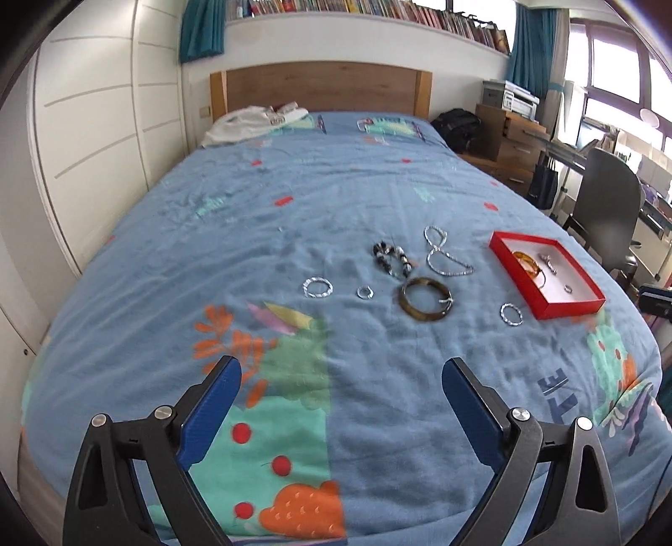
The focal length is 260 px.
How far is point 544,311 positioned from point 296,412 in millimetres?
367

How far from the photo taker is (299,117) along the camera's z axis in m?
1.231

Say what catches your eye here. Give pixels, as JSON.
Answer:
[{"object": "dark bangle", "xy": [424, 299]}]

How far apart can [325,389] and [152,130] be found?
1.664 meters

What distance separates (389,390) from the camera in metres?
0.253

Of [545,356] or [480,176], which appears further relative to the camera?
[480,176]

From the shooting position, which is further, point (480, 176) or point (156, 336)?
point (480, 176)

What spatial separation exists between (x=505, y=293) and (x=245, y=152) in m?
1.047

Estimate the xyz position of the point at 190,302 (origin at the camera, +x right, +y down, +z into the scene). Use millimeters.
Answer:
(-213, 22, 321)

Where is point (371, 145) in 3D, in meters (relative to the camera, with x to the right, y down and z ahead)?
(0.129, -0.619, 1.013)

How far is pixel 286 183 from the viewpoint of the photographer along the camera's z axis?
62.7 centimetres

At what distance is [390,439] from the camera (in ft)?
0.700

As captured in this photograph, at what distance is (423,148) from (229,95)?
1354 millimetres

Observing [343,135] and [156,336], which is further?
[343,135]

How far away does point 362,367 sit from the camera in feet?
0.895

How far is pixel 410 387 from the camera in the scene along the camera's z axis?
0.256 m

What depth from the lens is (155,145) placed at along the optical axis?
1.068 metres

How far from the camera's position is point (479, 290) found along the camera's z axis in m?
0.356
